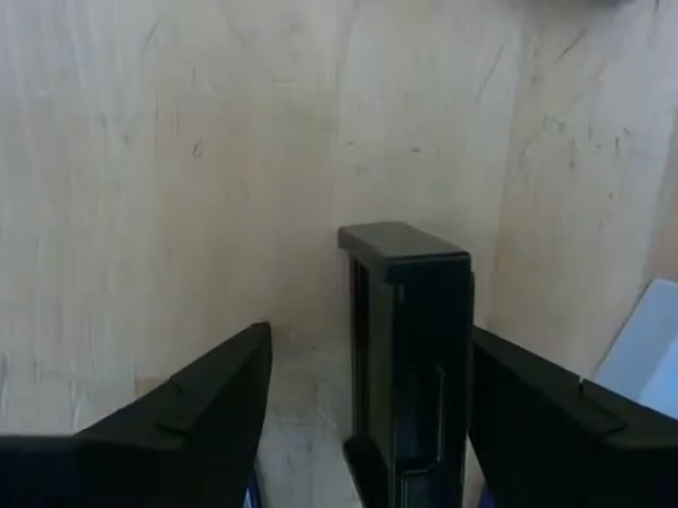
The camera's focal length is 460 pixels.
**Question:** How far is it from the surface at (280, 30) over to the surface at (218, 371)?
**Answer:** 6.0cm

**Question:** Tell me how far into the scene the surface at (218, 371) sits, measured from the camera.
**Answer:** 7.5cm

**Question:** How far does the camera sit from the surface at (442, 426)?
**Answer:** 7.7cm

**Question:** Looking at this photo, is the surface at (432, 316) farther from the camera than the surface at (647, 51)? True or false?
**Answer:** false

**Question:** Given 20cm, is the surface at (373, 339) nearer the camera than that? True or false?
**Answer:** true

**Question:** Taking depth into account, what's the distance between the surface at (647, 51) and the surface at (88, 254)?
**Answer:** 12.2cm

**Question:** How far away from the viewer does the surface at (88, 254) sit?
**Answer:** 8.1cm

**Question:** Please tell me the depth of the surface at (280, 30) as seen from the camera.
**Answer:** 8.0cm

